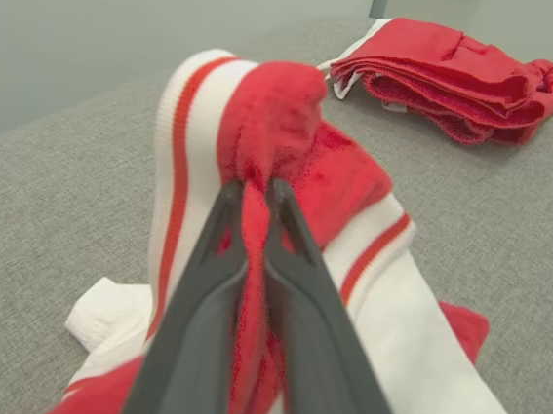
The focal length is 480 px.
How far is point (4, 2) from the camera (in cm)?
51.9
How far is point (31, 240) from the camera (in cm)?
22.0
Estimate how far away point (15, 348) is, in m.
0.180
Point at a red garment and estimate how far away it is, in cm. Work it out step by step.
Pixel: (424, 68)
Opposite edges: (353, 51), (548, 116)
Span in the image = sqrt((548 - 353)^2 + (116 - 51)^2) = 206 px
Physical span ≈ 12.9 cm
Distance = focal length * physical span / span in the image = 480 * 12.9 / 206 = 30.1 cm
